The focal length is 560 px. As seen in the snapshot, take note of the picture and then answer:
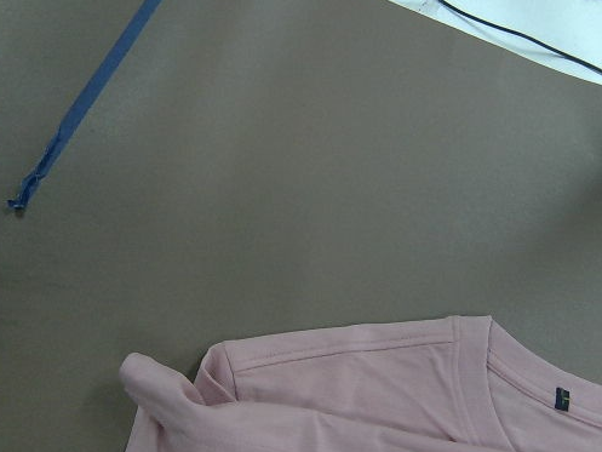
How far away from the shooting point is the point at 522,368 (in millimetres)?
317

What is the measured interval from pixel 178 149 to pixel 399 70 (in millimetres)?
163

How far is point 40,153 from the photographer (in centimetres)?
32.5

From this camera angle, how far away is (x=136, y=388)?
0.278 metres

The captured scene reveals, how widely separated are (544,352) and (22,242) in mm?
298

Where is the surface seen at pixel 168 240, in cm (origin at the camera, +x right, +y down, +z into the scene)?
(-7.4, 0.8, 31.6)

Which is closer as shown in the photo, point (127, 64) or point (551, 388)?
point (551, 388)

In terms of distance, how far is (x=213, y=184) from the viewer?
335 millimetres

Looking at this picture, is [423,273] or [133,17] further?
[133,17]

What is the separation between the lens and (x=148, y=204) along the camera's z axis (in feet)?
1.060

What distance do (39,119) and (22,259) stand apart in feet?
0.287

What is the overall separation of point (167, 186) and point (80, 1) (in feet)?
0.478

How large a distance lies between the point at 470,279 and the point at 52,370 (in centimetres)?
23.5

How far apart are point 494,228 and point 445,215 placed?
0.109 ft

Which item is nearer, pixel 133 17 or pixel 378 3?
pixel 133 17

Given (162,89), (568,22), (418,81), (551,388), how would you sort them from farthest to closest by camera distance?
(568,22)
(418,81)
(162,89)
(551,388)

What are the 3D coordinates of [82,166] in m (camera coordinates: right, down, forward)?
(-0.124, -0.034, 0.326)

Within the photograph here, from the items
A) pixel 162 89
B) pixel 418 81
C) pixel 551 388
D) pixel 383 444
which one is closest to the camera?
pixel 383 444

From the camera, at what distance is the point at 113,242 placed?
0.310m

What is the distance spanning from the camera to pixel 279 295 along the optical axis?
0.313 meters

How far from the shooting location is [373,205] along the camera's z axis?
34.6 centimetres

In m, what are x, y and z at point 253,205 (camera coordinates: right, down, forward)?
(-0.028, -0.012, 0.333)

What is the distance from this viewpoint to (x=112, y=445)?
269 mm
